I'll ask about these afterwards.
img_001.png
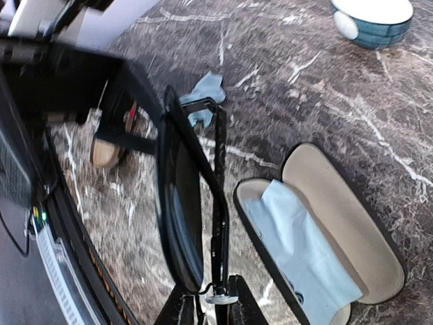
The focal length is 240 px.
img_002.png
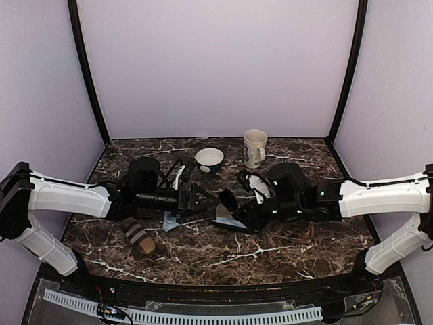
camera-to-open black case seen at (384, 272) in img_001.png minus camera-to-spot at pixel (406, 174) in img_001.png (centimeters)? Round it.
About -5 cm.

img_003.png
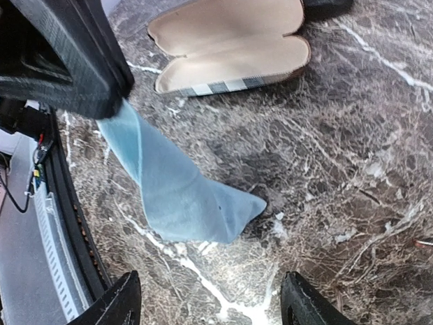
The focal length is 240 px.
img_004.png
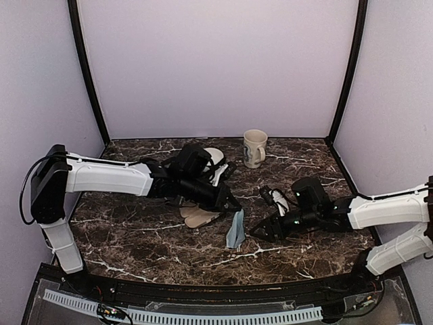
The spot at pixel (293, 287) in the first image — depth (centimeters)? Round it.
About 16 cm.

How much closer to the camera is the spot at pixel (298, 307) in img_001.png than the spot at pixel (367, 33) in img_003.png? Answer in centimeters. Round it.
2 cm.

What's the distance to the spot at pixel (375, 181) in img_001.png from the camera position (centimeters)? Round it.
About 20 cm.

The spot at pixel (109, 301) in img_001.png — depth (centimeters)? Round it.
About 25 cm.

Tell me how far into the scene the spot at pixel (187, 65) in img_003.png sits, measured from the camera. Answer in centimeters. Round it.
About 25 cm.

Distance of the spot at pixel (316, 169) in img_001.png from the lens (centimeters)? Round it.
About 20 cm.

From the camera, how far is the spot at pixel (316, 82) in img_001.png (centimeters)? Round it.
About 27 cm.

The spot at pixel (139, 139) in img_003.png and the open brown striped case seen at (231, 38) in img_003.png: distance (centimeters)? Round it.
About 18 cm.

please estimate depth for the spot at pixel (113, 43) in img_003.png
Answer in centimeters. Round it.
About 6 cm.

